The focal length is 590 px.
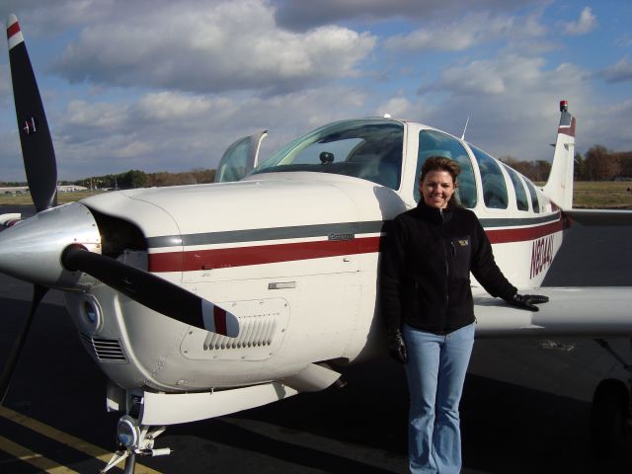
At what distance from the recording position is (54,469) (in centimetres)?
382

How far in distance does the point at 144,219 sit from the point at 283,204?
721mm

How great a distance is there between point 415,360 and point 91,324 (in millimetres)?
1652

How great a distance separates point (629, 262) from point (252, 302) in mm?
13220

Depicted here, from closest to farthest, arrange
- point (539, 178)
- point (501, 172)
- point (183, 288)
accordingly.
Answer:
point (183, 288)
point (501, 172)
point (539, 178)

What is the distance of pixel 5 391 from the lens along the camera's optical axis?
10.5ft

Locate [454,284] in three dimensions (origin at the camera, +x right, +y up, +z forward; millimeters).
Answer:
(736, -254, 3105)

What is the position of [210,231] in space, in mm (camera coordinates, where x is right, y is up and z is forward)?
(-488, 25, 2715)

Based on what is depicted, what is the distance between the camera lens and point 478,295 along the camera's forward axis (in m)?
4.07

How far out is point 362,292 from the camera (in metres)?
3.16

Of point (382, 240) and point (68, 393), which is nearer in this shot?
point (382, 240)

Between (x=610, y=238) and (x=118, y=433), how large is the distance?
19.6 meters

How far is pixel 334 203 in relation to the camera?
124 inches

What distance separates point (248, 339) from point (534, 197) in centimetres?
420

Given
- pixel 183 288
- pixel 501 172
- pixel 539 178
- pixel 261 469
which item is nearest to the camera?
pixel 183 288

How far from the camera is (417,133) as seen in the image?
403 cm

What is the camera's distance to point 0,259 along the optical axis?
8.25 ft

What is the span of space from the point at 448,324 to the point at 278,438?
187 cm

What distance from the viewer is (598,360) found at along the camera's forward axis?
6.25 meters

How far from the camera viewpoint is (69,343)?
712 centimetres

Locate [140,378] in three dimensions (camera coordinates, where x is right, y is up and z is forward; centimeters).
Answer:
(-85, -69, 283)

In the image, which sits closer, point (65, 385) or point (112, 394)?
point (112, 394)

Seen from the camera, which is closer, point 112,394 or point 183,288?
point 183,288
